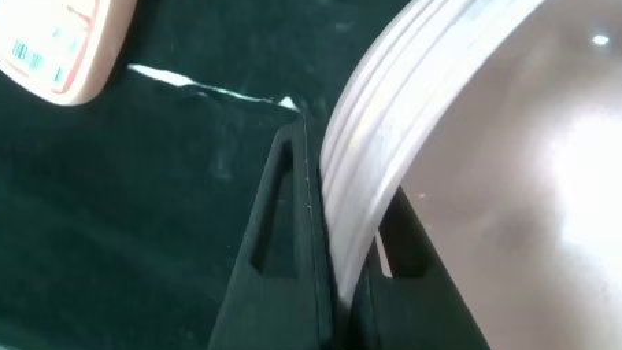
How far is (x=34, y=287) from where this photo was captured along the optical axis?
0.273 m

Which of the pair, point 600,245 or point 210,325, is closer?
point 600,245

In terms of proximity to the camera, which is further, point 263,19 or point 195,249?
point 195,249

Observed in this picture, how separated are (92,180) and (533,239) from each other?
0.748ft

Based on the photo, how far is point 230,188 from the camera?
8.75 inches

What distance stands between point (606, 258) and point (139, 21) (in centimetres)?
24.5

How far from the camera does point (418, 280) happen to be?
0.353 feet

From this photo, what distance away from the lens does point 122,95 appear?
21.2 centimetres

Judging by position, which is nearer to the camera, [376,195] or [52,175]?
[376,195]

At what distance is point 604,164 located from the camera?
213 mm

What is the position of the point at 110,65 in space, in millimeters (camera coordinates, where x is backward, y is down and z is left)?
(-191, -49, 89)

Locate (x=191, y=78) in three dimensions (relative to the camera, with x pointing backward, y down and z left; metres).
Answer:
(-0.203, -0.045, 0.056)

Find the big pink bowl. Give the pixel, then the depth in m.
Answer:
[566,110], 0.208 m

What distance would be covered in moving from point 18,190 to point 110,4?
138 mm

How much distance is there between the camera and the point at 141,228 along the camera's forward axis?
0.242m

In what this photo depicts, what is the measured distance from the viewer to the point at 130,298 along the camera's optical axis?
263 millimetres

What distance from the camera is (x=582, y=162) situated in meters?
0.215

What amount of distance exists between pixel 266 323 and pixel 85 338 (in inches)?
9.62
